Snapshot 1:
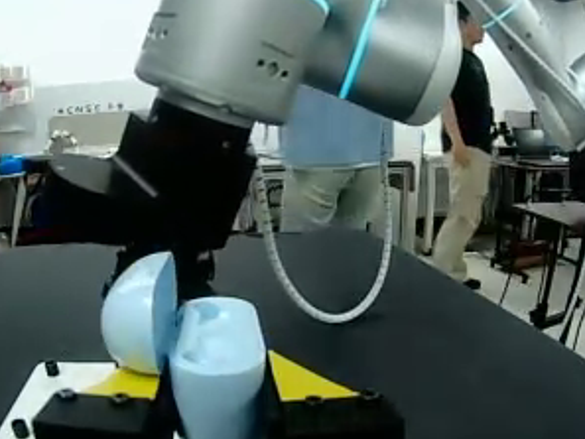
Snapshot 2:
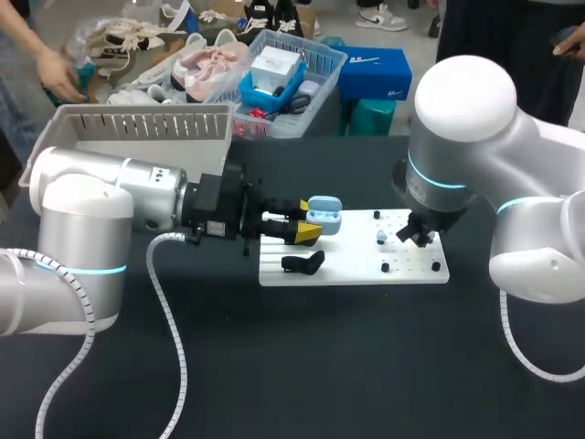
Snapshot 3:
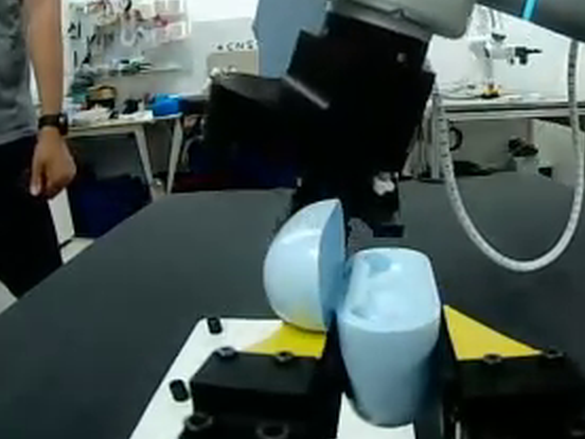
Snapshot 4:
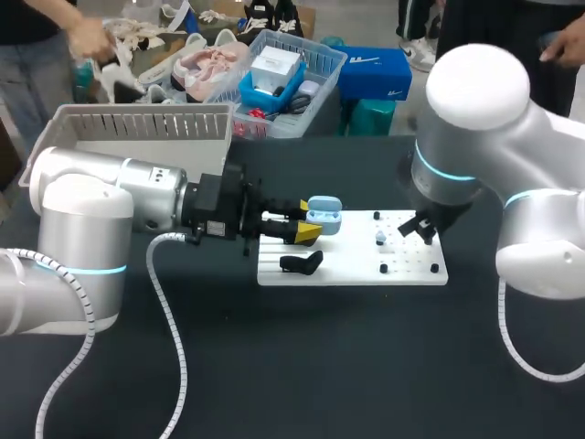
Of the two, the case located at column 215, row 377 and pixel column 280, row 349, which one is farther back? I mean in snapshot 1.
pixel column 280, row 349
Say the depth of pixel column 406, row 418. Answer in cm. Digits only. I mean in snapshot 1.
26.3
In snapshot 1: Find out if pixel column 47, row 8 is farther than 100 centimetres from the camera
yes
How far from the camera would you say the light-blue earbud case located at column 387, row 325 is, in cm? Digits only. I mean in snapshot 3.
9.1
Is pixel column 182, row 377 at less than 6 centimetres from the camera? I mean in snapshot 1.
no
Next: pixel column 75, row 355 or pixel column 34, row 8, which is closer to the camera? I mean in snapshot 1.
pixel column 75, row 355
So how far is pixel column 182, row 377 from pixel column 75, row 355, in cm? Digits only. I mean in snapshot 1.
29.9
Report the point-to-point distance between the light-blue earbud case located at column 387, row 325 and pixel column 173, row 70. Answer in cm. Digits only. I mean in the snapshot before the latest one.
332.4
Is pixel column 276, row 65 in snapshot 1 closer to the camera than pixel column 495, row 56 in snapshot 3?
yes
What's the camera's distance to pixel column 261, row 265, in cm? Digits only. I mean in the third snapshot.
47.4
